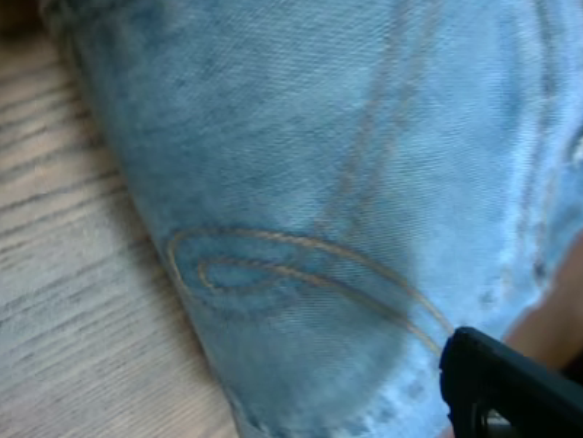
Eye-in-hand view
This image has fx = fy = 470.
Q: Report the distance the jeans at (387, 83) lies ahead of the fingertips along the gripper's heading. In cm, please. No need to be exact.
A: 3 cm.
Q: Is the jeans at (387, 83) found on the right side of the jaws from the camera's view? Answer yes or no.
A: Yes.
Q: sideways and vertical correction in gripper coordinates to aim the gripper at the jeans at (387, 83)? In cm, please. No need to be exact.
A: 4 cm to the right; 4 cm up.
